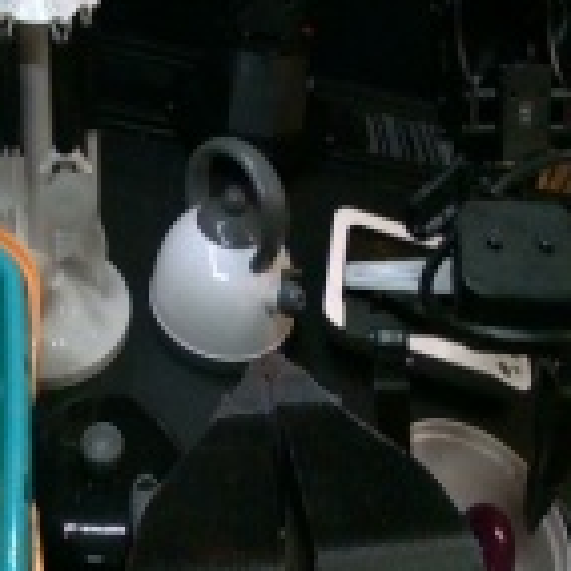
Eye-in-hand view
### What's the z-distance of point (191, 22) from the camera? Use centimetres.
about 85.2 cm

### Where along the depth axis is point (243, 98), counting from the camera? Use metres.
about 0.695 m

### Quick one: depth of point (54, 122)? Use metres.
about 0.409 m

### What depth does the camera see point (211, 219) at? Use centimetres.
about 48.9 cm

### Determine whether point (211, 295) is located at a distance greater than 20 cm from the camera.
yes

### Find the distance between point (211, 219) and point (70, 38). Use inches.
about 5.8 in

